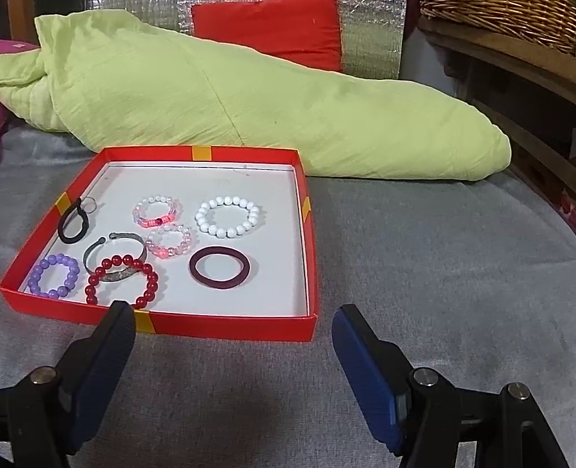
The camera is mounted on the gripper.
What's the depth of the folded green blanket near x=225, y=105 in this frame? Report lengths in centimetres. Roughly is fine.

About 43 centimetres

Which lies at a shorter distance from the camera: the grey sheet near x=423, y=325 or the red cushion near x=271, y=29?

The grey sheet

which one is more distant pixel x=420, y=70 or the shallow red box near x=225, y=327

Pixel x=420, y=70

Compare the depth of pixel x=175, y=378 and pixel x=217, y=58; which is closer to the camera?

Pixel x=175, y=378

How far is the shallow red box near x=225, y=327 away from the red cushion near x=271, y=29? Report lengths in centimetres. Roughly is fine.

About 84 centimetres

Which has the lower depth value, pixel x=122, y=148 or pixel x=268, y=1?

Pixel x=122, y=148

From this vantage point, how far off is pixel x=292, y=18? Report lengths in centimetres. Roughly is fine.

About 80 centimetres

How far does the camera sit from pixel x=476, y=195? Report lengths in centimetres. Roughly is fine.

About 46 centimetres

